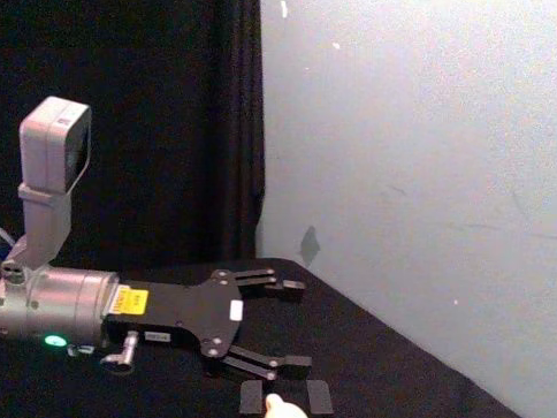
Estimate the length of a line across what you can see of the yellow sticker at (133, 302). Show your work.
Real size ≈ 2.4 cm
Opposite edges: (115, 298), (147, 305)
Apparent size = √((147 − 115)² + (305 − 298)²) = 33 px
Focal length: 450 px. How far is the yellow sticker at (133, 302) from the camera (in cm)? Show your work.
Depth = focal length × real size / apparent size = 450 × 2.4 / 33 = 32.7 cm
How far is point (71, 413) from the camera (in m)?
0.44
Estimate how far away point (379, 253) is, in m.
0.63
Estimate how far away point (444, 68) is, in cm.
49.1
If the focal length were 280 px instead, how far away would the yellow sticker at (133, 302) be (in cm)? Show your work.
Depth = focal length × real size / apparent size = 280 × 2.4 / 33 = 20.4 cm
